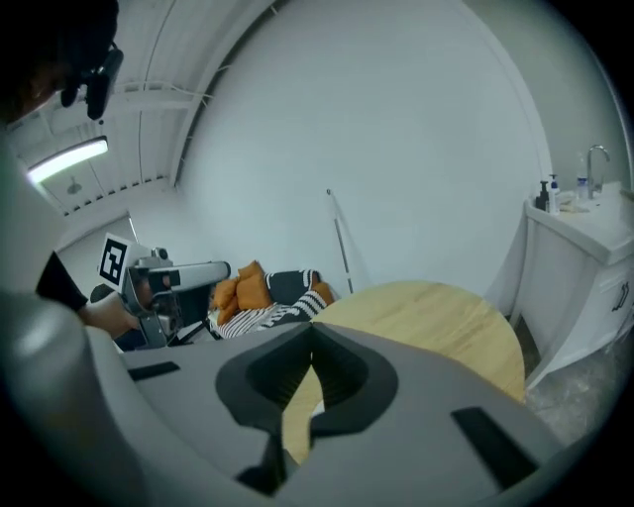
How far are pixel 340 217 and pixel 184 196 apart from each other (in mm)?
3074

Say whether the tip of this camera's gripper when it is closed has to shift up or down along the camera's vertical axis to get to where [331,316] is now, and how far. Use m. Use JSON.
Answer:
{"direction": "down", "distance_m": 0.174}

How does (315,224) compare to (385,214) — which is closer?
(385,214)

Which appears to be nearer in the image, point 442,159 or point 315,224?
point 442,159

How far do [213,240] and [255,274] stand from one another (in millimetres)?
1119

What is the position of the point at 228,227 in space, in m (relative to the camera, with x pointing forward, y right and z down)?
(1.617, -1.048, -0.296)

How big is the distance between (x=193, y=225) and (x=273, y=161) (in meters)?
2.492

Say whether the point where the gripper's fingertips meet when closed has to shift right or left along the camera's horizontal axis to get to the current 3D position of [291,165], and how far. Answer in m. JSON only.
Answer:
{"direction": "left", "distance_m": 0.157}

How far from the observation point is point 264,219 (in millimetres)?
1235

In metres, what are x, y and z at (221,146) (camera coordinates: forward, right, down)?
(1.170, -0.958, -1.069)

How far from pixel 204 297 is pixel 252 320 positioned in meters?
1.330

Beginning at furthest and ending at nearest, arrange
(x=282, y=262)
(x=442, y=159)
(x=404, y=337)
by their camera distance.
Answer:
1. (x=282, y=262)
2. (x=442, y=159)
3. (x=404, y=337)

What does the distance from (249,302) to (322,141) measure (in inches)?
63.24

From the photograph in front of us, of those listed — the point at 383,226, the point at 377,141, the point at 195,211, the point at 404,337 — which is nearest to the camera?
the point at 404,337

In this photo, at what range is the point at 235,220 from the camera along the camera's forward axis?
1477 millimetres

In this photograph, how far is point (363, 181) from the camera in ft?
2.388

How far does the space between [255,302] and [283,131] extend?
154.5 cm

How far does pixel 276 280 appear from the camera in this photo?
1.402 metres

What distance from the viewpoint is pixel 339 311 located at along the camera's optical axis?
1.679 feet

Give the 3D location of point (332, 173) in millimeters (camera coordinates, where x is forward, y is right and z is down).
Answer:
(791, 89, -446)

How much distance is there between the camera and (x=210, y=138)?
3.980 ft

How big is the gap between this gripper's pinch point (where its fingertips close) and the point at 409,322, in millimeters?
367

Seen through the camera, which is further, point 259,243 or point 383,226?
point 259,243

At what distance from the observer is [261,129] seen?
885mm

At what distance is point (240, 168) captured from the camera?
1.152 meters

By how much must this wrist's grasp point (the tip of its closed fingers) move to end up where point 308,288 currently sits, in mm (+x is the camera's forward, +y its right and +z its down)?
(1032, -56, 230)

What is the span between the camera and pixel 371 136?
0.602 m
